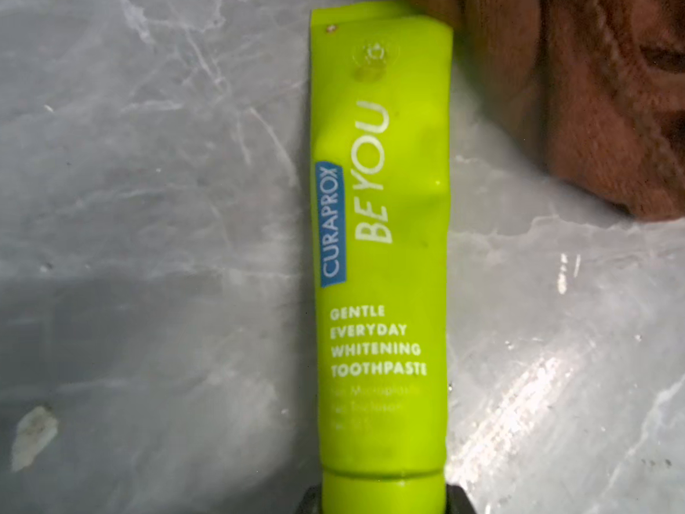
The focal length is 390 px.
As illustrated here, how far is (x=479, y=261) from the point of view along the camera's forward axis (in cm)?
11.5

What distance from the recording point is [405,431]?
83 mm

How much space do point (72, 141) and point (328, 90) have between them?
0.07 m

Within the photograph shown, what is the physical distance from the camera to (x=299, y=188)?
0.391 ft

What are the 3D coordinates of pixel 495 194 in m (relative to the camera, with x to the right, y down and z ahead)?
(0.050, -0.019, 0.121)

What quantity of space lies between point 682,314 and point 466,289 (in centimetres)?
7.6

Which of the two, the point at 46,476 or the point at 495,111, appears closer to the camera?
the point at 46,476

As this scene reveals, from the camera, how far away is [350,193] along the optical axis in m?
0.10

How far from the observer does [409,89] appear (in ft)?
0.35

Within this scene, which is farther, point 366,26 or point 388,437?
point 366,26

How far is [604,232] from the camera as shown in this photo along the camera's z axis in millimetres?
120

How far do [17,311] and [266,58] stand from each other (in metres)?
0.09

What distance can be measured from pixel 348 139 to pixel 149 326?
0.226 feet

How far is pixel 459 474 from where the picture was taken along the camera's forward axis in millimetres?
100

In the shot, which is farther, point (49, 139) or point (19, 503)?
point (49, 139)

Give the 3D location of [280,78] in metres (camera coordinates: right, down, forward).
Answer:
(-0.018, -0.051, 0.128)

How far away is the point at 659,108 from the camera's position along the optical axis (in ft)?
0.35
